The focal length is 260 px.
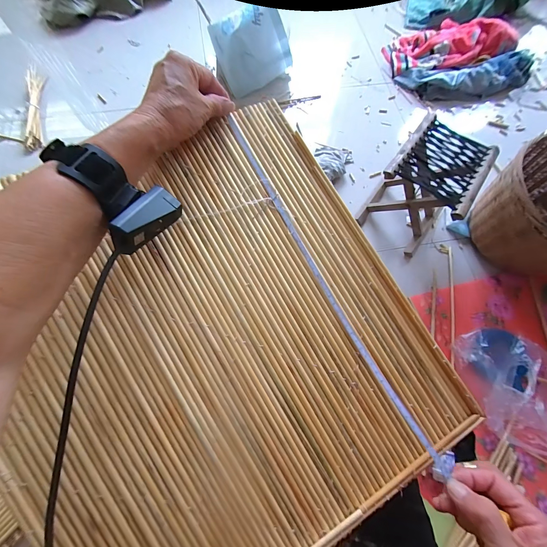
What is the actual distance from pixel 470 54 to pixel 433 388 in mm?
1395

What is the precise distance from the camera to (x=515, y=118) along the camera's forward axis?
101.3 centimetres

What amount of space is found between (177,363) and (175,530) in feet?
0.514

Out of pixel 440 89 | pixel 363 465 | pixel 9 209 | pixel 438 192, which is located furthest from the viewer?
pixel 440 89

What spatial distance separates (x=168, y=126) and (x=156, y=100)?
0.027 metres

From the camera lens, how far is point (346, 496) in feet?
0.903

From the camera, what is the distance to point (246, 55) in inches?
37.07

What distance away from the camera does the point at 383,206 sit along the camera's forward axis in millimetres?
836

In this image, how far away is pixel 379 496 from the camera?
0.276 meters

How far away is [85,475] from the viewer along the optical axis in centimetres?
24.1

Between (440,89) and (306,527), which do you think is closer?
(306,527)

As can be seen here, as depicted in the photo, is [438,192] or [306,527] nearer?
[306,527]

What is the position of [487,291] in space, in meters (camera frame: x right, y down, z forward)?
(0.677, 0.055, 0.808)

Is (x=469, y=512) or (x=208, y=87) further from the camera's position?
(x=208, y=87)

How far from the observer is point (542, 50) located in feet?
3.734

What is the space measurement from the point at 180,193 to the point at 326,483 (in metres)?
0.364

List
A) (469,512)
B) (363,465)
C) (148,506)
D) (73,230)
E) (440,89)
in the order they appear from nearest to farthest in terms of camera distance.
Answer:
(73,230)
(469,512)
(148,506)
(363,465)
(440,89)

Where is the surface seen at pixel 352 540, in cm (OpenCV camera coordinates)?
(9.2, 31.0, 29.6)

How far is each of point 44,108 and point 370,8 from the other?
4.920 feet

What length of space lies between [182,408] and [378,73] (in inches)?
55.68

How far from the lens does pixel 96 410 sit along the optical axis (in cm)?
25.2

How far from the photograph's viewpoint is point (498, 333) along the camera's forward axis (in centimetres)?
72.9

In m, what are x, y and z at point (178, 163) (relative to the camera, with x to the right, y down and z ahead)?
(-0.117, -0.135, 0.314)
